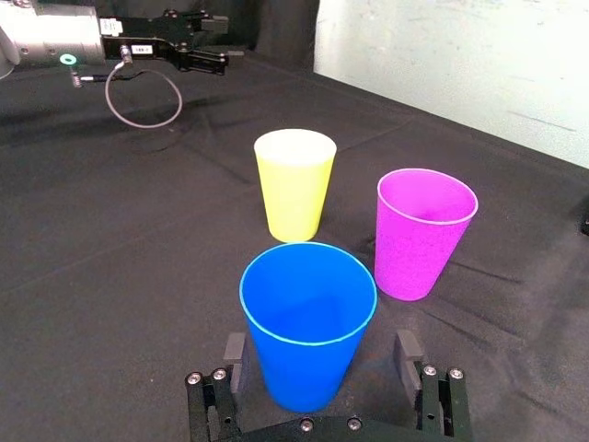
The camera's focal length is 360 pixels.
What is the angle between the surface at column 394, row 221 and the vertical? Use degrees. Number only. 9
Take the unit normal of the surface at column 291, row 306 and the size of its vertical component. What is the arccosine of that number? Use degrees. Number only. 82
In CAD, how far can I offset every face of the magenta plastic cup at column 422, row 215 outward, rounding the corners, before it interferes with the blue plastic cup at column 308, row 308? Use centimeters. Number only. 5.0
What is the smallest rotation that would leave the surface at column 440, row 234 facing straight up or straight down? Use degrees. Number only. 82
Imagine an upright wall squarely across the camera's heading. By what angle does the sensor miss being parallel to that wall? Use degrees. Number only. 37
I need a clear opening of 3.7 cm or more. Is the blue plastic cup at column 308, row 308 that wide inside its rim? yep
